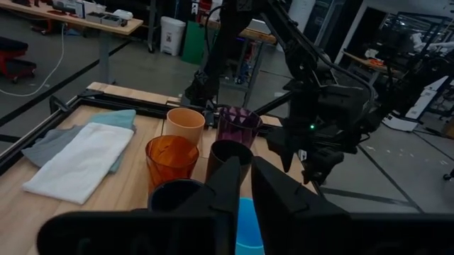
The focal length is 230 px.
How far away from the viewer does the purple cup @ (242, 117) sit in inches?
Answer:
~19.8 inches.
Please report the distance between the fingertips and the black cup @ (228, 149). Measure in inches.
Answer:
~12.6 inches.
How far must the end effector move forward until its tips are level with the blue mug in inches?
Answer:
~7.8 inches.
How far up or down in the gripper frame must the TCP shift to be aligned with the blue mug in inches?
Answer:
9.1 inches down.
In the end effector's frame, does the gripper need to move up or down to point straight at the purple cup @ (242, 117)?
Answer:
Down.
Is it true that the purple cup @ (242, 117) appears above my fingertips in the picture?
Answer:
Yes.
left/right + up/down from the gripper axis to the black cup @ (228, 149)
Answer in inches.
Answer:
0.5 inches left and 4.9 inches down.
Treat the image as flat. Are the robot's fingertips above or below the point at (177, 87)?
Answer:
Below.
